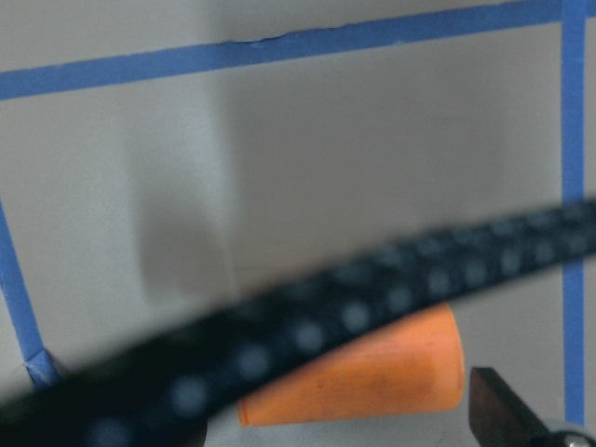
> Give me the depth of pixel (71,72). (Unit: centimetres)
16.5cm
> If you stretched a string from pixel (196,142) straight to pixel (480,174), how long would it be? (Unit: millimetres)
119mm
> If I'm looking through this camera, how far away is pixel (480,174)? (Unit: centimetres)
18.3cm
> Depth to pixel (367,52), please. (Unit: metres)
0.170m
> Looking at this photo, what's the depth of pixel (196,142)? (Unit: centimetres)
17.3cm
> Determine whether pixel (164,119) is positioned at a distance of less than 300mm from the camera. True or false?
true
